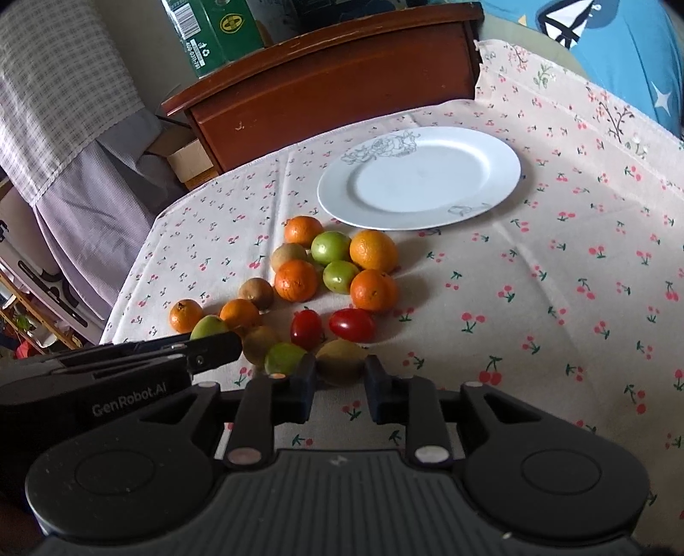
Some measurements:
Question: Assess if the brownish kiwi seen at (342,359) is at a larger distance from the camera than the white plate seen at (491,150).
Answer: No

